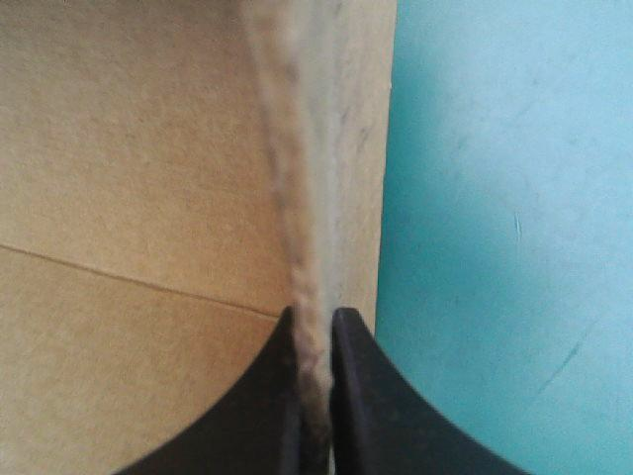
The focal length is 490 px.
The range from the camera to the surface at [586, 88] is 192 mm.
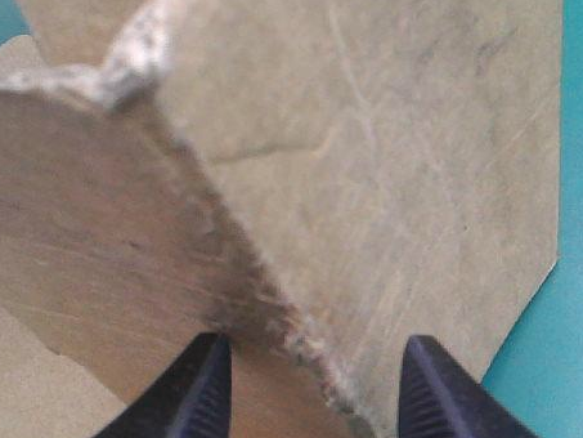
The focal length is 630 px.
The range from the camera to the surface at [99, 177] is 89 mm.
